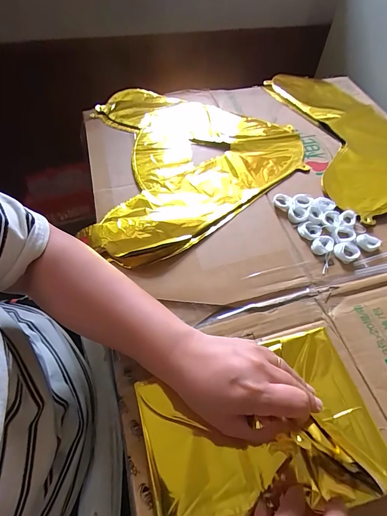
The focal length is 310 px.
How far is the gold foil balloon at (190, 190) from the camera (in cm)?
51.1
